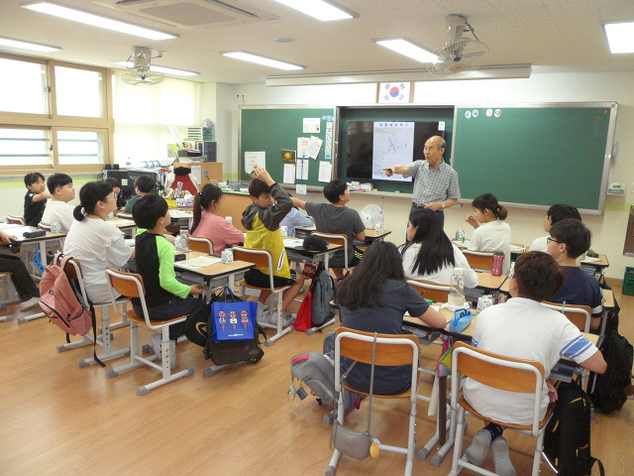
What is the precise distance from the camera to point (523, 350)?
2.13 m

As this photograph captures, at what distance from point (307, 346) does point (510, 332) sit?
2395mm

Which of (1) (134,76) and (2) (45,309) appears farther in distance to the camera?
(1) (134,76)

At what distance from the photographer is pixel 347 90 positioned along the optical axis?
813 cm

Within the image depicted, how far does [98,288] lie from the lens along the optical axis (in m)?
3.71

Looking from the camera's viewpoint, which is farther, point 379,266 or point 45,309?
point 45,309

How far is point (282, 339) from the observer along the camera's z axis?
174 inches

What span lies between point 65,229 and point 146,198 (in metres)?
2.21

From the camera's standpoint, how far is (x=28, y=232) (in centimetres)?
466

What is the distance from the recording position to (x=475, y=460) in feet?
8.39

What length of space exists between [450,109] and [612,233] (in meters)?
2.82

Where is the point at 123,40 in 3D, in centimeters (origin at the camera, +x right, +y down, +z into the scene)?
(-217, -221, 545)

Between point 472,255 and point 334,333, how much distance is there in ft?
6.59

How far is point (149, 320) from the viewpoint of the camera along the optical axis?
338 centimetres

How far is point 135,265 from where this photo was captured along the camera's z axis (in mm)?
4000

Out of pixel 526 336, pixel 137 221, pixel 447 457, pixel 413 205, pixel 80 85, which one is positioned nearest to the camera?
pixel 526 336

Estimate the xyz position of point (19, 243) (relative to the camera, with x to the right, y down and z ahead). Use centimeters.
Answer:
(-279, 5, 455)

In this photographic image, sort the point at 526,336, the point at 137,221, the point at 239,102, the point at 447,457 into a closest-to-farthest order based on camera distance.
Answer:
the point at 526,336, the point at 447,457, the point at 137,221, the point at 239,102

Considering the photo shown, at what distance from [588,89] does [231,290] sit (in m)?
5.59

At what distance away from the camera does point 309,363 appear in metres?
2.88

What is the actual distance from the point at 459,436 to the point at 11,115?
7309mm

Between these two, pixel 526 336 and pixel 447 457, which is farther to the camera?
pixel 447 457

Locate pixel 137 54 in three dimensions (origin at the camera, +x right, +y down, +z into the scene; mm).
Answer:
(-2183, -2231, 5902)
